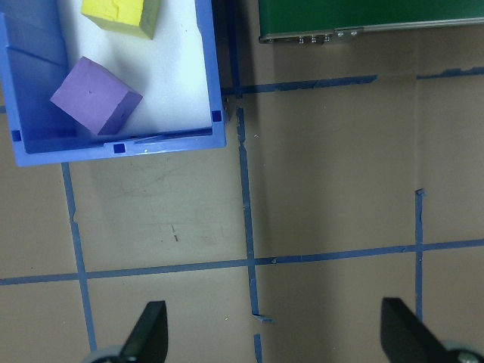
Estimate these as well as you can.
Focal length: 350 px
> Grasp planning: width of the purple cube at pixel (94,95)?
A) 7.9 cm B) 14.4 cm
A
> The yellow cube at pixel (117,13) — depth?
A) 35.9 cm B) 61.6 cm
A
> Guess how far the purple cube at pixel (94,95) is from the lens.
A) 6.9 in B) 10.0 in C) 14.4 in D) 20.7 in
C
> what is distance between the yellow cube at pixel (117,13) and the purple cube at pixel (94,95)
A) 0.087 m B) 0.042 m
A
